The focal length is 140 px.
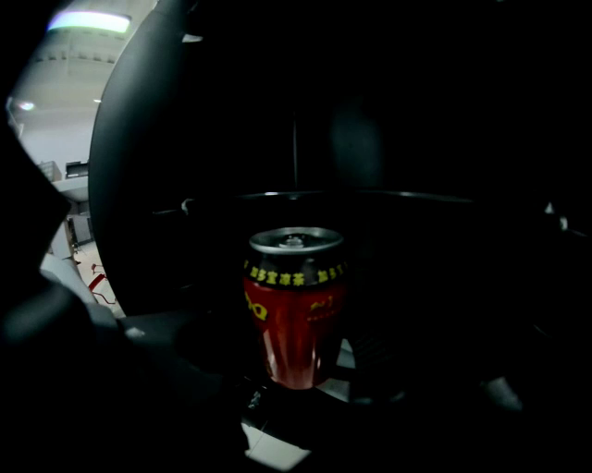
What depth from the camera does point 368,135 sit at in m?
0.229

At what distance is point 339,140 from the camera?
25.4 centimetres

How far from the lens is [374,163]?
24.0 cm

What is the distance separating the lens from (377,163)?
0.236 meters

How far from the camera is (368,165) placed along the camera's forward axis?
24.5cm

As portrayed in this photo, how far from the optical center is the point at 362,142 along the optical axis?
9.38 inches

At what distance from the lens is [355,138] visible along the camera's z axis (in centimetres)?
24.1

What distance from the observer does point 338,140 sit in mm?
254

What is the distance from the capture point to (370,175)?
248 millimetres
